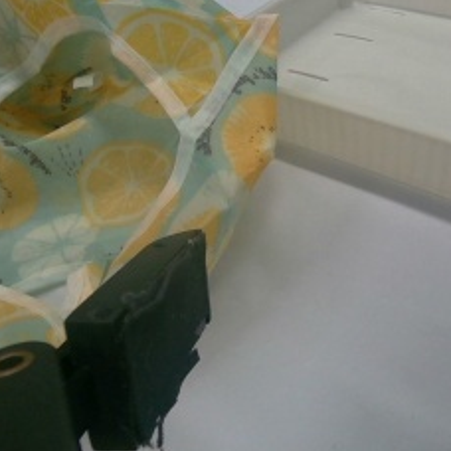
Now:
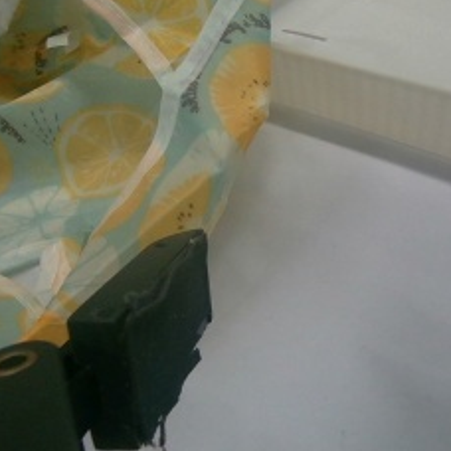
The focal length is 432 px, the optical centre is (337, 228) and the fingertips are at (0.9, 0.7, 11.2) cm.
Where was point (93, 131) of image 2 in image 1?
[113, 164]
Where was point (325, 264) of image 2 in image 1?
[323, 291]
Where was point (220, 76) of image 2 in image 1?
[231, 122]
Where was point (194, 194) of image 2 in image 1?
[204, 227]
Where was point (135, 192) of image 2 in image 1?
[153, 224]
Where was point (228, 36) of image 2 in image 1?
[239, 87]
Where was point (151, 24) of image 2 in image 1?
[171, 74]
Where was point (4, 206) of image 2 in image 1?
[30, 232]
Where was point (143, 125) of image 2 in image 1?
[158, 160]
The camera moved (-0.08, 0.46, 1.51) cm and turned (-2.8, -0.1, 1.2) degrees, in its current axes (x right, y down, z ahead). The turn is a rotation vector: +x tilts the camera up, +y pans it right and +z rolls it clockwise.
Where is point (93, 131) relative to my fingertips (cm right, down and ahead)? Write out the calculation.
Same point in image 1: (113, 164)
Lens distortion: small
Corrected for the turn = (113, 164) rotated by (2.8, 0.1, -1.2) degrees = (111, 147)
Shift in x = 111 - 93 = 18 px
Pixels from centre = 111 - 337 = -226 px
Depth = (focal length · move right - pixels from centre · move ahead) / shift = (432 · (-0.08) - (-226) · 1.51) / 18 = (-34.56 - (-341.26)) / 18 = 306.7 / 18 = 17.0 cm
Right of the camera = (x - centre x) · depth / focal length = (93 - 337) · 17.0 / 432 = -9.6 cm
Down from the camera = (y - centre y) · depth / focal length = (131 - 228) · 17.0 / 432 = -3.8 cm
From the fingertips = (right, down, depth) - fingertips = (-9.6, -3.8, 17.0) - (0.9, 0.7, 11.2) = (-10.5, -4.5, 5.8) cm
Is that point where the fingertips would close? no
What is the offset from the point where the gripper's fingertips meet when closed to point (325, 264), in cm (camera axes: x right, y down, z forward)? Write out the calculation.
Same point in image 1: (323, 291)
Lens distortion: small
Corrected for the turn = (323, 291) rotated by (2.8, 0.1, -1.2) degrees = (325, 270)
Shift in y = 270 - 264 = 6 px, too small to triangulate
Depth by eye ≈ 17.7 cm
Right of the camera = (x - centre x) · depth / focal length = (325 - 337) · 17.7 / 432 = -0.5 cm
Down from the camera = (y - centre y) · depth / focal length = (264 - 228) · 17.7 / 432 = 1.5 cm
From the fingertips = (right, down, depth) - fingertips = (-0.5, 1.5, 17.7) - (0.9, 0.7, 11.2) = (-1.4, 0.8, 6.5) cm
Is that point where the fingertips would close? no
